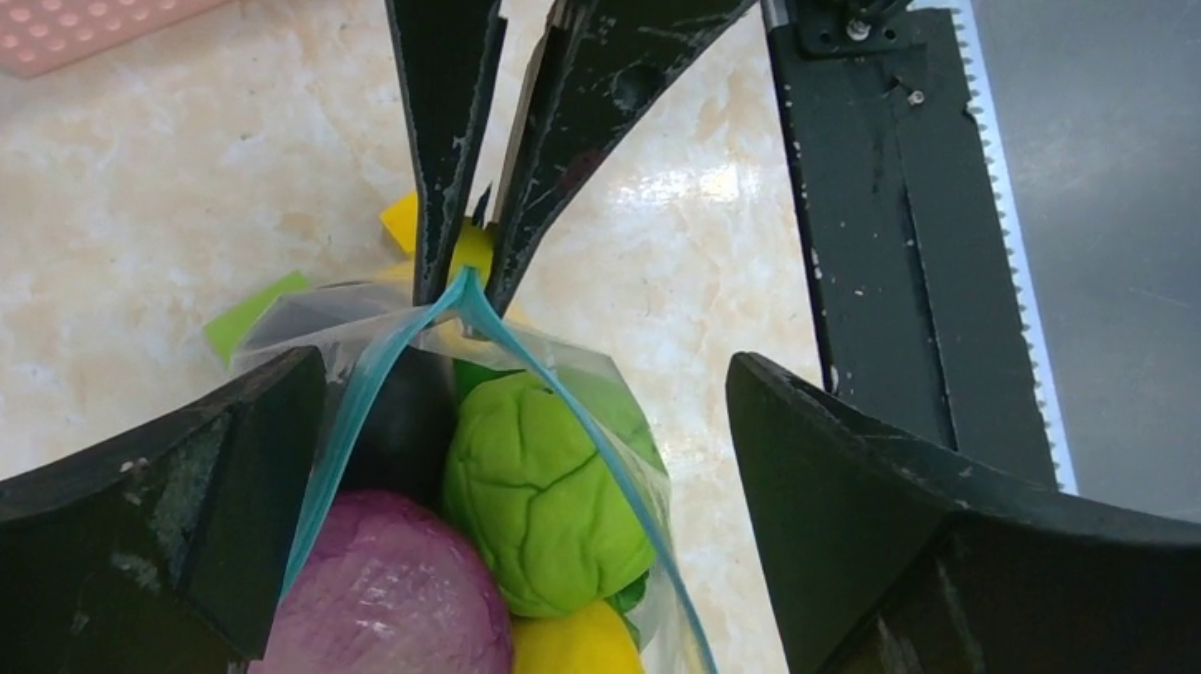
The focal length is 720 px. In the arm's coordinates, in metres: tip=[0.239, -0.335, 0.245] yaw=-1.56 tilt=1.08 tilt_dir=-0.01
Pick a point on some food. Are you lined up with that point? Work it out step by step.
Food: pixel (393, 603)
Where the gripper would land if lowered vertically: (513, 383)
Offset right in the image: about -0.027 m
Offset up in the image: about -0.050 m
Image right, in the arm's axes = (cos(yaw), sin(yaw)) = (cos(-1.56), sin(-1.56)) = (0.011, -1.000)
Image up, in the arm's axes = (-sin(yaw), cos(yaw)) = (1.000, 0.011)
Move = offset right * image right + offset up * image up = -0.027 * (0.011, -1.000) + (-0.050) * (1.000, 0.011) = (-0.050, 0.026) m
New position = tip + move = (0.239, -0.335) + (-0.050, 0.026) = (0.189, -0.309) m
Length of the move = sqrt((-0.050)^2 + 0.026^2) = 0.056 m
Lined up (within 0.02 m)? 0.056 >= 0.02, so no
